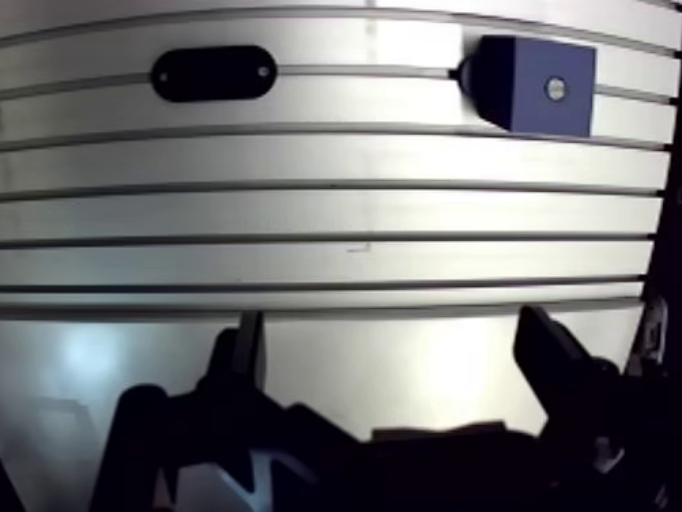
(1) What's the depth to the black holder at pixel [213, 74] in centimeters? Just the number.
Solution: 39.4
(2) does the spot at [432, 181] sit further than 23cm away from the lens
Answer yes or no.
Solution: yes
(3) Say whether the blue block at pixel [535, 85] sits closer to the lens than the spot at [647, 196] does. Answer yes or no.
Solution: yes
